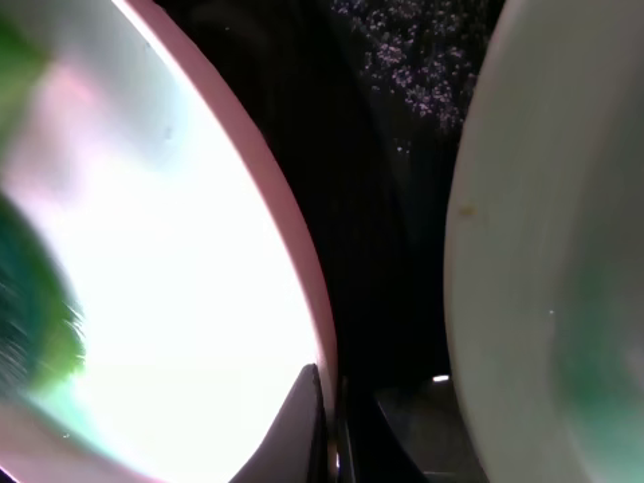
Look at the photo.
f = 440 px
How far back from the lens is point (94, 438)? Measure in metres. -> It's roughly 0.16 metres from the lens.
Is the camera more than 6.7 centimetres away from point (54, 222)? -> yep
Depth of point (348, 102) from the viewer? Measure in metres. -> Around 0.07 metres.
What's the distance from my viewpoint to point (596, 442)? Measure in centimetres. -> The depth is 8 centimetres.
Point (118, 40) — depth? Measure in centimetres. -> The depth is 9 centimetres.
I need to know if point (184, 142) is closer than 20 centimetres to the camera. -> yep
